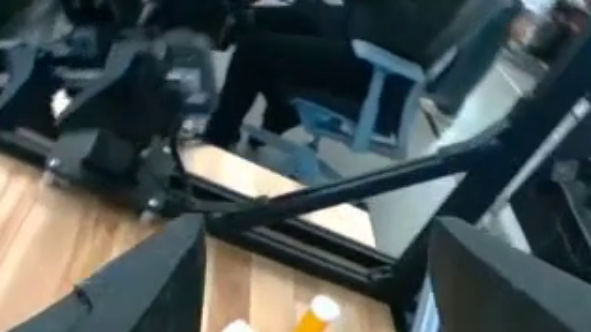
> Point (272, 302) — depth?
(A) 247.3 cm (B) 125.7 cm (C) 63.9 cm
(C)
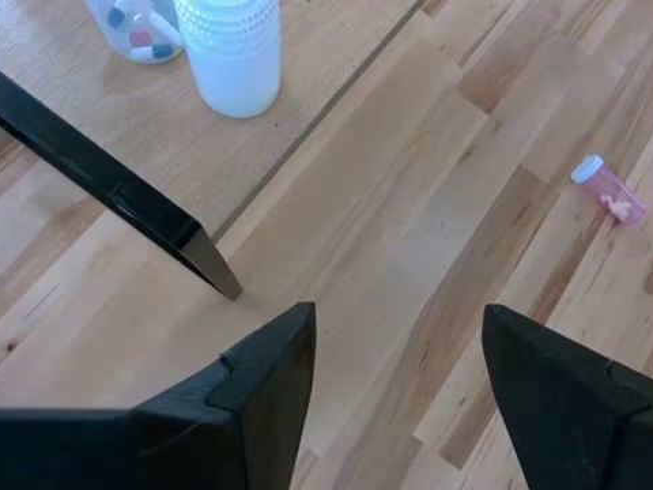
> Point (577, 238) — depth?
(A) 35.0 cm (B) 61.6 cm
(A)
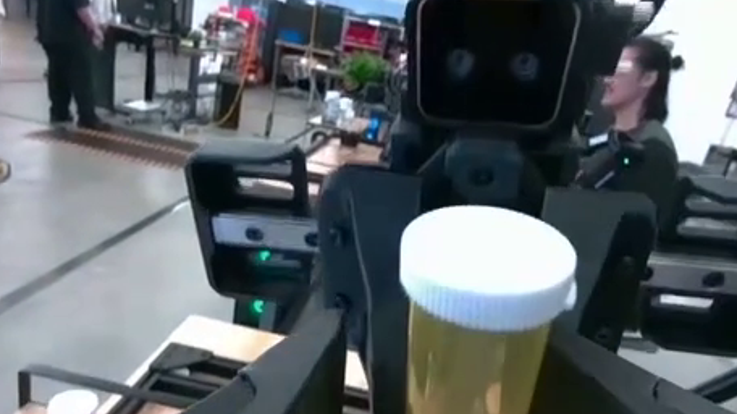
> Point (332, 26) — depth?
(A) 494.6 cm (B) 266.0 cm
(A)
